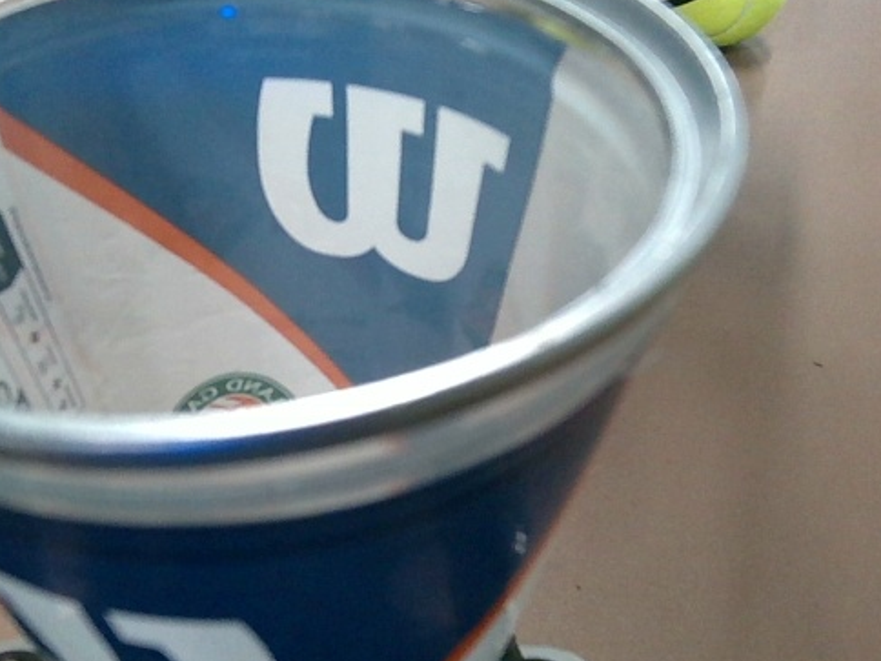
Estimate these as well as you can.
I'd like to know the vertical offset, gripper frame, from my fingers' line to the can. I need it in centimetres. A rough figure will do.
up by 8 cm
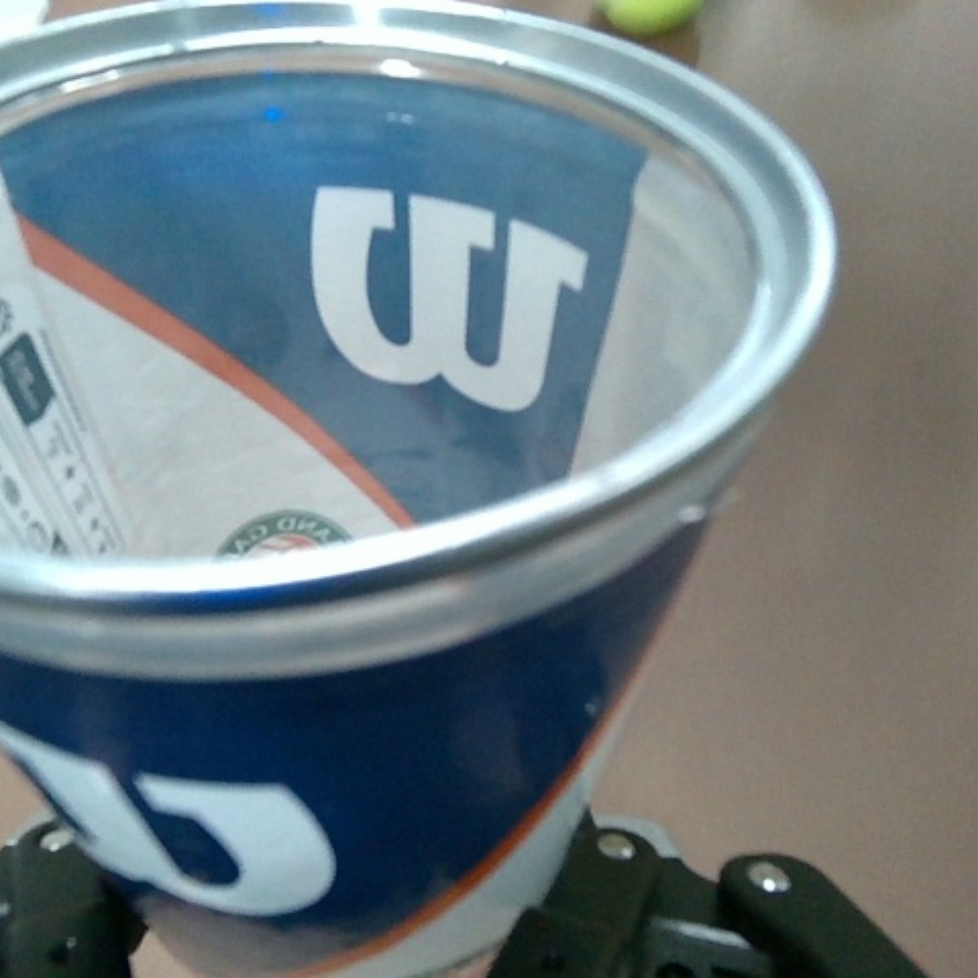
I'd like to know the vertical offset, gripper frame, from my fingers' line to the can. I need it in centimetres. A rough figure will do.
up by 9 cm
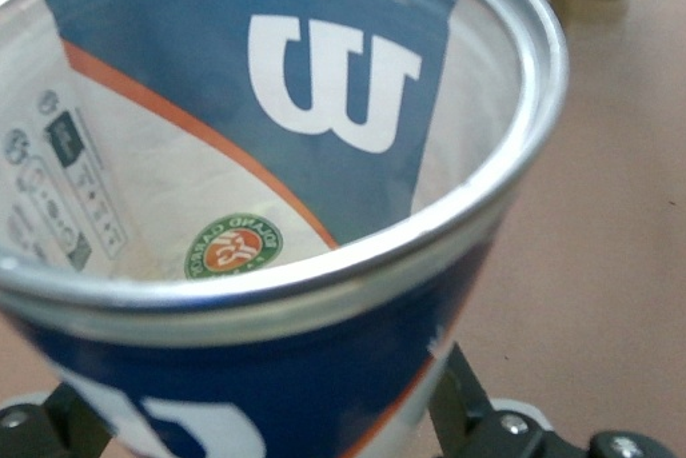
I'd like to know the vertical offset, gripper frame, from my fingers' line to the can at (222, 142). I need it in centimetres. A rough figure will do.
up by 7 cm
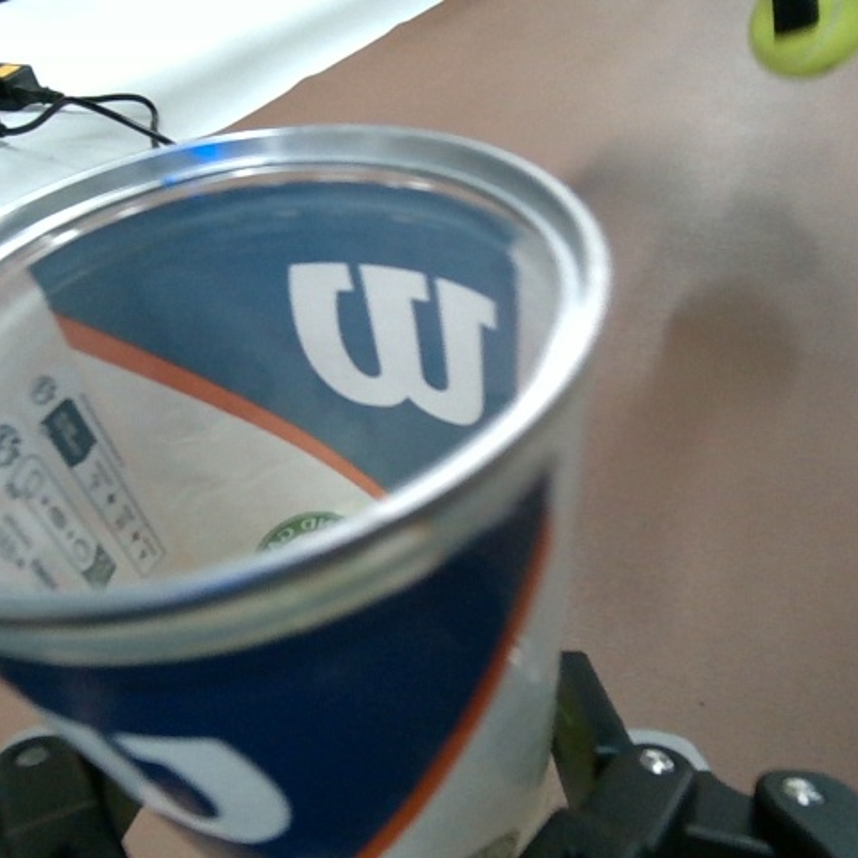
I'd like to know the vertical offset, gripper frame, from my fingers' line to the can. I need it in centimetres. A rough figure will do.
up by 6 cm
